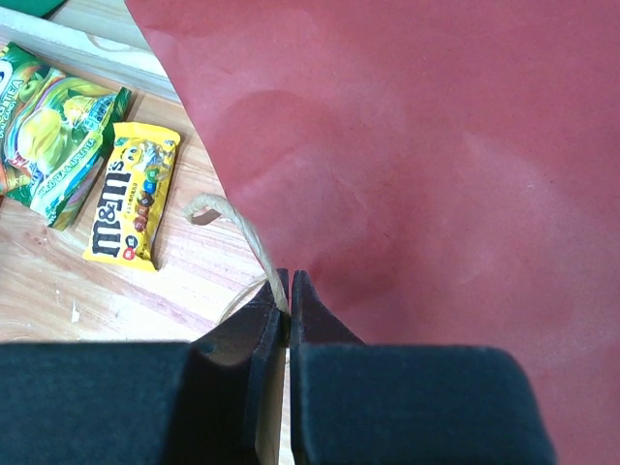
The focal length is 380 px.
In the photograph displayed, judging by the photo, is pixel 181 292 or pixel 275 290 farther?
pixel 181 292

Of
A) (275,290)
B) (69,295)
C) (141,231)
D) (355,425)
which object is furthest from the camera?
(69,295)

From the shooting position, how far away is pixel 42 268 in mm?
340

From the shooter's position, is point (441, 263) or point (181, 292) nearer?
point (441, 263)

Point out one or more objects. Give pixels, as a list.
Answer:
- thin twisted loop handle (250,237)

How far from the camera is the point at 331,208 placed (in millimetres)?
166

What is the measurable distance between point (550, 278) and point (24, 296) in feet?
1.33

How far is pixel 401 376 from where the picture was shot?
0.03 metres

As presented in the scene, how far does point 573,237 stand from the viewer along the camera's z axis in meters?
0.16

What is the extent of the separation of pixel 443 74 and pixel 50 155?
12.57 inches

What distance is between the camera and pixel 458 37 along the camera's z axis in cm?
17.7

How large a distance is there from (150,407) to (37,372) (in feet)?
0.04

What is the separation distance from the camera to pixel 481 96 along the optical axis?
0.17 metres

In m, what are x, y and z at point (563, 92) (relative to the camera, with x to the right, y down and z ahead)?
(0.116, -0.062, 0.168)

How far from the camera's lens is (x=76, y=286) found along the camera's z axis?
330 millimetres

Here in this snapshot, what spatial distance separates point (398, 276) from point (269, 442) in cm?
10.1

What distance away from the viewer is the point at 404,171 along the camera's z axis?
0.17 metres

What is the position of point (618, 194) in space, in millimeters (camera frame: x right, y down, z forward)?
(130, -15, 156)
